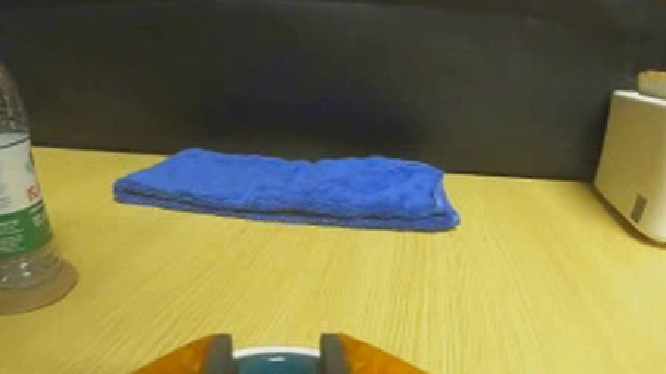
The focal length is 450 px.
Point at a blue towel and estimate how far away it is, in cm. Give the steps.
Pixel: (380, 194)
Edges: (116, 181), (445, 195)
Size in pixels = √((445 − 116)² + (195 − 181)²) = 329 px
Real size ≈ 34.0 cm
Distance = focal length × real size ÷ size in pixels = 450 × 34.0 ÷ 329 = 46.5 cm
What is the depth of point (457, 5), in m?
0.415
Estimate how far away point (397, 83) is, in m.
0.487
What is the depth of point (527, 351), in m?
0.218
